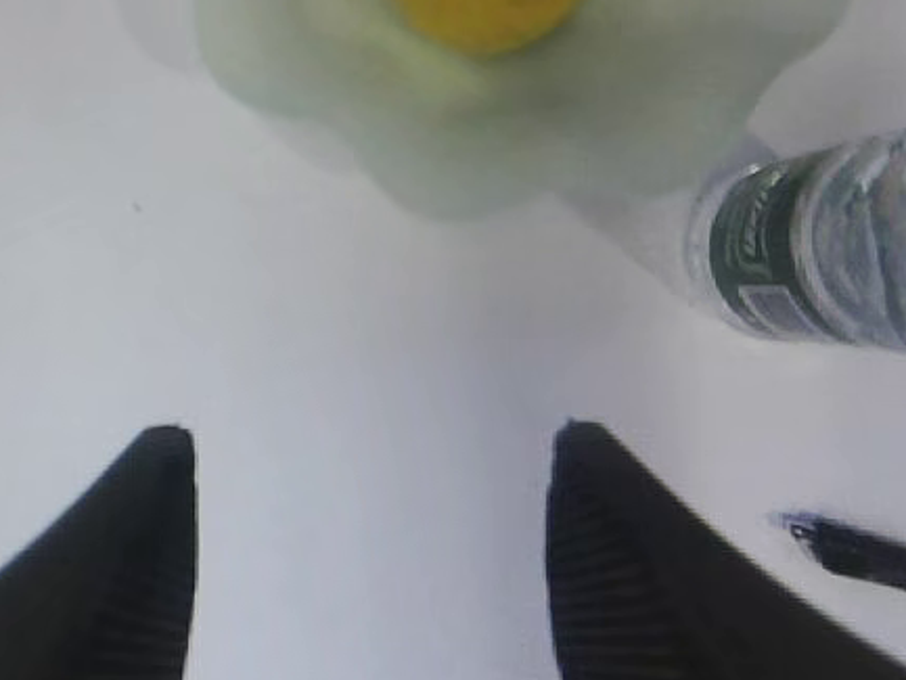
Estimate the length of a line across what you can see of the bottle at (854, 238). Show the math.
True span ≈ 5.2 cm
Edges: (854, 143), (854, 342)
Span in pixels = 342 - 143 = 199 px
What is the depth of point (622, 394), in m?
0.353
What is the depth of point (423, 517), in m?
0.346
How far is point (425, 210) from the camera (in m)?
0.355
